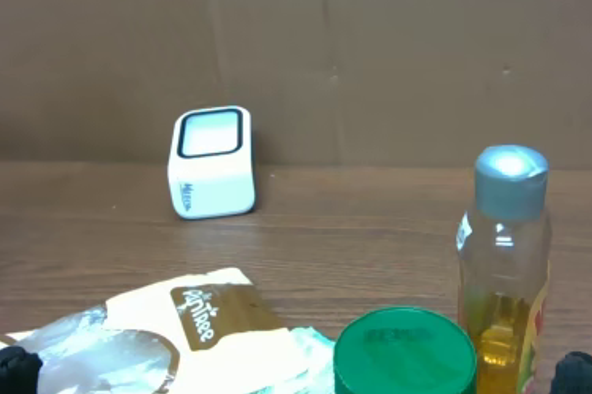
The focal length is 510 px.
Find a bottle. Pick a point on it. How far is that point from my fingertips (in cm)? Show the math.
Where the fingertips would meet: at (307, 376), depth ≈ 9.5 cm
Bottle: at (504, 237), depth ≈ 22.8 cm
Forward = object depth − fingertip depth = 22.8 − 9.5 = 13.3 cm
Right of the fingertips ≈ 8.8 cm
Down from the fingertips ≈ -1.3 cm
Total distance = √(forward² + right² + down²) = √(13.3² + 8.8² + (-1.3)²) = 16.0 cm
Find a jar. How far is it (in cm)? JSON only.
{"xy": [404, 361], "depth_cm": 22.8}
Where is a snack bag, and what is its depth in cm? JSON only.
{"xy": [152, 356], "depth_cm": 32.2}
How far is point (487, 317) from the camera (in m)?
0.240
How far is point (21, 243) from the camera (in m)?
0.549
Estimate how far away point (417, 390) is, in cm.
21.3
